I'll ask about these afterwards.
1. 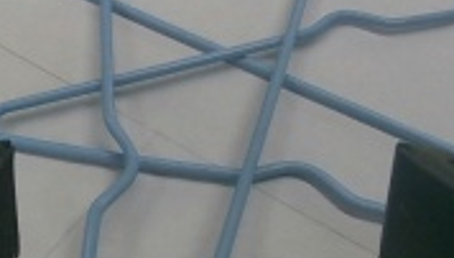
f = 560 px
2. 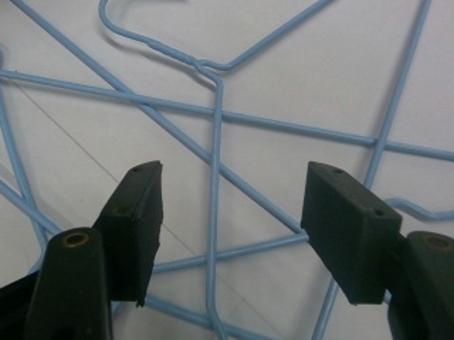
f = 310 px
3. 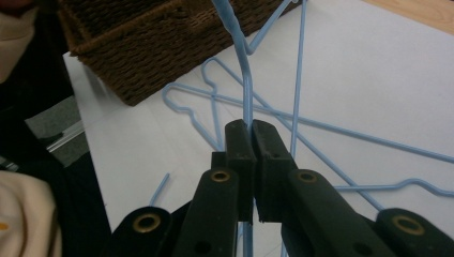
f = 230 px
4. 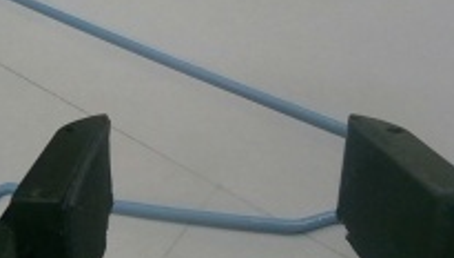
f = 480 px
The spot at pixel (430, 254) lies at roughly 7.7 cm from the camera.
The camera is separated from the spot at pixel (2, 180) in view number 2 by 17.0 cm.
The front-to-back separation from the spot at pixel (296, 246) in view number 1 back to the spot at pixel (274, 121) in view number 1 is 3.2 cm.
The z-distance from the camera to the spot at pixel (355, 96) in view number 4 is 21.5 cm.
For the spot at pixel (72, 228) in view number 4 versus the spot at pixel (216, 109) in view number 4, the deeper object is the spot at pixel (216, 109) in view number 4.
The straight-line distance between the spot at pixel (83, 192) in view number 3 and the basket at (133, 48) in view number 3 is 27.4 cm.
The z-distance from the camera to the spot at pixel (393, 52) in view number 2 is 21.3 cm.
